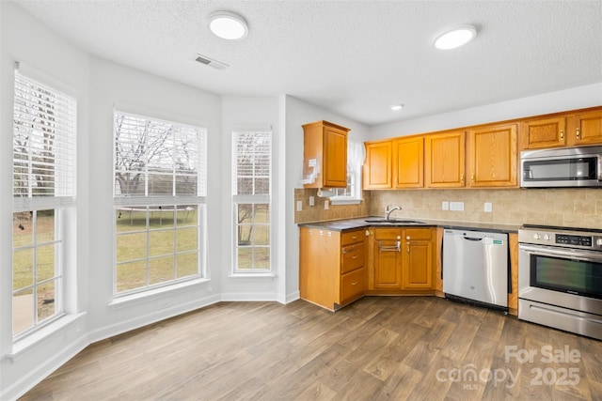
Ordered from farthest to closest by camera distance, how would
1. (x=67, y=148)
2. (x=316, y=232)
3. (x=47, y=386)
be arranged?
(x=316, y=232) → (x=67, y=148) → (x=47, y=386)

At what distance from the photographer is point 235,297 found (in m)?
3.26

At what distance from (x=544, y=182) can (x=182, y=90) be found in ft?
13.6

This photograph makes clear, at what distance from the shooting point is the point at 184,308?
2936mm

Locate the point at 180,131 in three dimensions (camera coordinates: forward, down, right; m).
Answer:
(2.92, -0.78, -1.37)

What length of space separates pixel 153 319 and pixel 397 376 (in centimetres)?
240

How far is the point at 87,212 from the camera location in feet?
7.56

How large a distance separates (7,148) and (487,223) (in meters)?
4.78

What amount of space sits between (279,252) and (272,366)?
1430 millimetres

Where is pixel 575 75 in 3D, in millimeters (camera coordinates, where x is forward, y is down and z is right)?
(2672, -1297, 2844)

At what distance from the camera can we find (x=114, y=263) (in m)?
2.48

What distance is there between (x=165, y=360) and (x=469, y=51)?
3.64 meters

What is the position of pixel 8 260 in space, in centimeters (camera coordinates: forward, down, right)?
(166, 39, -188)

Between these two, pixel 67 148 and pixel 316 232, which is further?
pixel 316 232

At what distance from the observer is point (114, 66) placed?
244cm

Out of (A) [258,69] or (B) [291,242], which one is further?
(B) [291,242]

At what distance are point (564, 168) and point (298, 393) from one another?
3.40 m

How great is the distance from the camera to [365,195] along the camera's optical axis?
459cm

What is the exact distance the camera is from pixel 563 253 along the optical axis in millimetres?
2557

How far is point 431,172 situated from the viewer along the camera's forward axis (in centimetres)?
370

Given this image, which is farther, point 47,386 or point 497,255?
point 497,255

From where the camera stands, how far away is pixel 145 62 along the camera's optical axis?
244 cm

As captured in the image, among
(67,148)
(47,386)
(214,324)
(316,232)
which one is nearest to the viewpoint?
(47,386)
